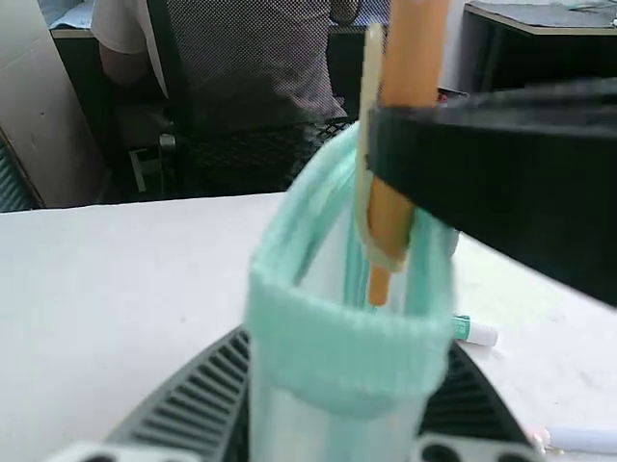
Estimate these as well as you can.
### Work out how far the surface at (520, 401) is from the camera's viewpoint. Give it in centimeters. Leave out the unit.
29.4

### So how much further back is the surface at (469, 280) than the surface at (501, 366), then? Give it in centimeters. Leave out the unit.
7.7

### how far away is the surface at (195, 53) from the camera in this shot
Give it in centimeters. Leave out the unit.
62.5

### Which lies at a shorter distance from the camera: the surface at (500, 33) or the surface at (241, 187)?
surface at (241, 187)

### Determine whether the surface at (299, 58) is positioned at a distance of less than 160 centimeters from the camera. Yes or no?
Yes.

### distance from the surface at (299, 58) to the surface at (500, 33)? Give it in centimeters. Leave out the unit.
108.5

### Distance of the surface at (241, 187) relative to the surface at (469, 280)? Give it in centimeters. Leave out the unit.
47.1

